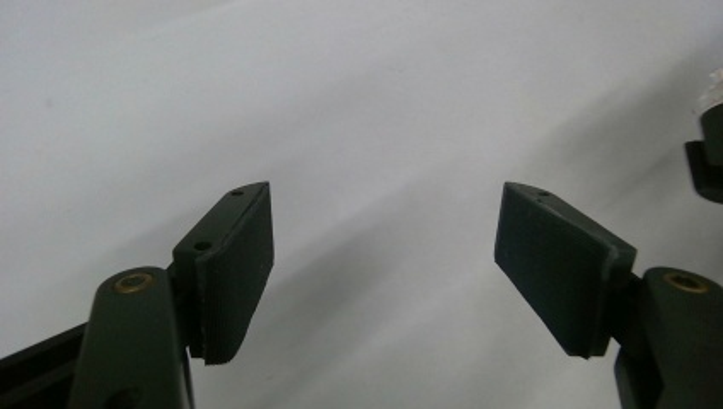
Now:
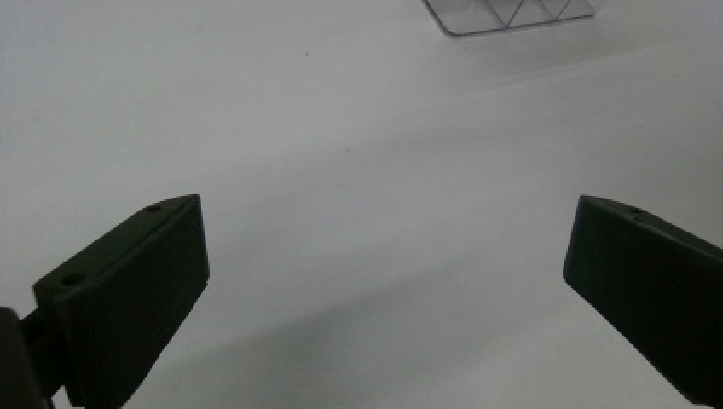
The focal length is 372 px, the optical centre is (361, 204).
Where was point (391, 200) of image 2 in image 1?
[113, 162]
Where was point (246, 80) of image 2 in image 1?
out of view
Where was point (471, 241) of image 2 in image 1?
[219, 193]
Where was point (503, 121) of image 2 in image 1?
[269, 37]
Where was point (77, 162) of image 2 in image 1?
out of view
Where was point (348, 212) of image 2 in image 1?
[53, 187]
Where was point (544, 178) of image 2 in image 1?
[317, 100]
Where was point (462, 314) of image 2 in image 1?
hidden
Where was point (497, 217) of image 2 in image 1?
[253, 158]
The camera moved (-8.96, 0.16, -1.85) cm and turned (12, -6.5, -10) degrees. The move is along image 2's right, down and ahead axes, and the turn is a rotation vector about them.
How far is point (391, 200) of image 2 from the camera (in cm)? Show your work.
Same point in image 1: (113, 162)
Lens distortion: small
Without the rotation = (113, 162) rotated by (-12, 6.5, 10) degrees = (176, 204)
Disparity in x = 176 - 391 = -215 px
Pixels from centre = 176 - 361 = -185 px
Depth = (focal length × move right - pixels from centre × move ahead) / disparity = (372 × (-8.96) - (-185) × (-1.85)) / (-215) = (-3333.12 - 342.25) / (-215) = -3675.37 / (-215) = 17.1 cm
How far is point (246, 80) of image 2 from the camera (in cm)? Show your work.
Same point in image 1: out of view, so can't triangulate
Depth ≈ 18.5 cm
